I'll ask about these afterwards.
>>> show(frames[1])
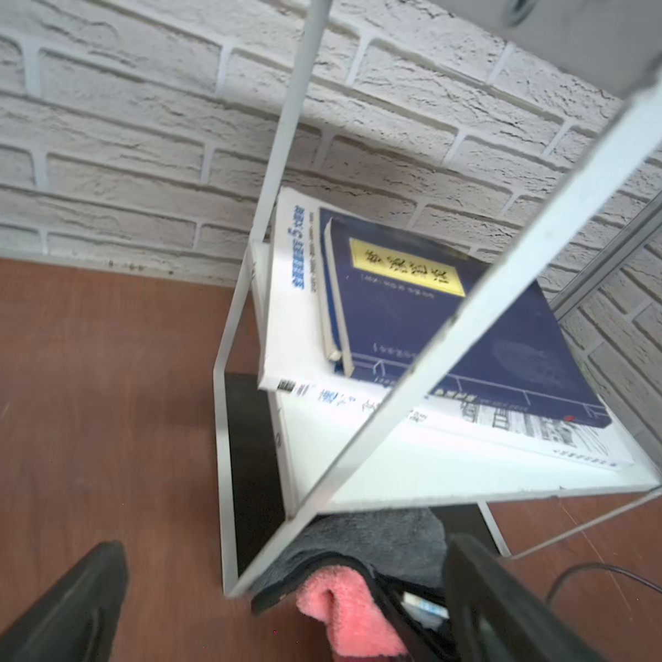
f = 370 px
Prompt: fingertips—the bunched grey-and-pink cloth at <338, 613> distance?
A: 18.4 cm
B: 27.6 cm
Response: A

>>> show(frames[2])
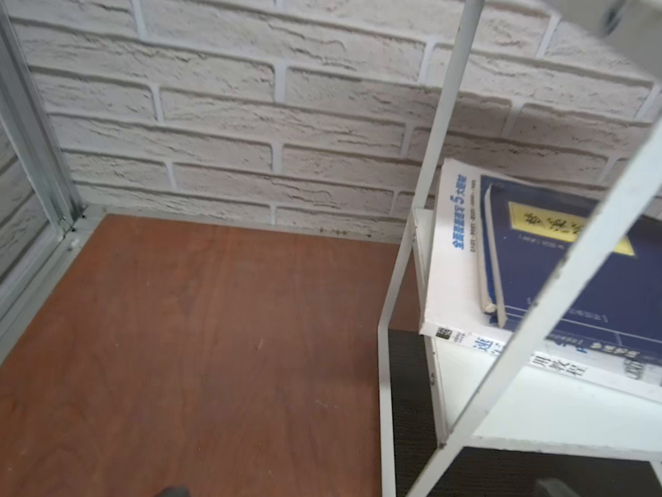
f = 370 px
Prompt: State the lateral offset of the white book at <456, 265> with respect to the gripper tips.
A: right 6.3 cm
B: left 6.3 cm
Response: A

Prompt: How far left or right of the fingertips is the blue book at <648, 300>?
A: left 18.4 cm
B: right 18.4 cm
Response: B

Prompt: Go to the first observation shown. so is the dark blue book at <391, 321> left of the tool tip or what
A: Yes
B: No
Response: B

